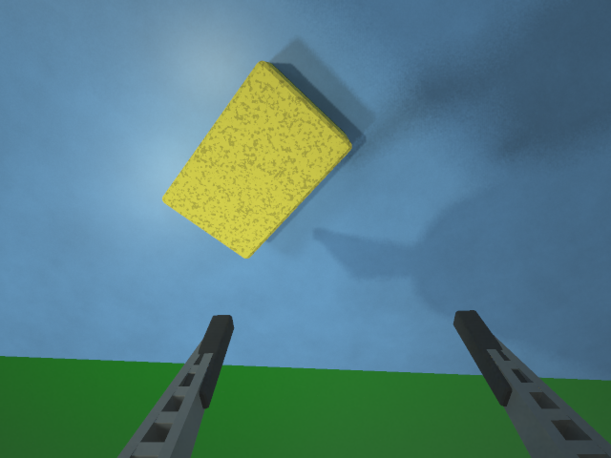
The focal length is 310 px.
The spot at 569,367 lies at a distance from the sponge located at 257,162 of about 35.1 centimeters.
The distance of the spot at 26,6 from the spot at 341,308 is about 28.2 centimeters.
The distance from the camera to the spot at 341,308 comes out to 26.4 centimeters.
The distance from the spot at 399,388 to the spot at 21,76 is 174.1 centimeters.
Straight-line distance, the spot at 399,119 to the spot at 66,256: 26.8 centimeters.
